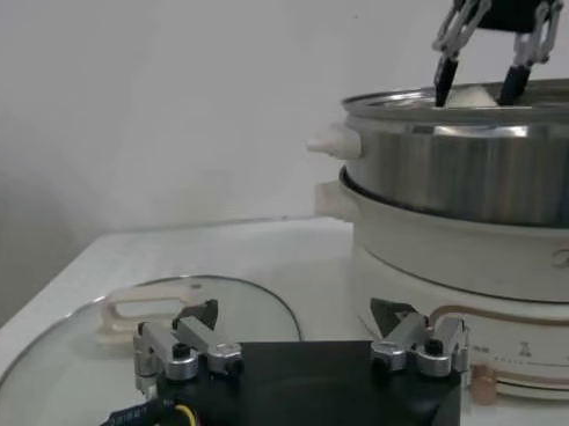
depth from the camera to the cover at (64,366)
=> 35.8 cm.
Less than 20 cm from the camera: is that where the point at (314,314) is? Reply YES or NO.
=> NO.
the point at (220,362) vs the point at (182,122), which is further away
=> The point at (182,122).
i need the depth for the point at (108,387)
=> 33.2 cm.
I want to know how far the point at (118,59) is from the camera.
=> 58.7 cm.
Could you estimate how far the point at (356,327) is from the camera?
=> 39.3 cm.
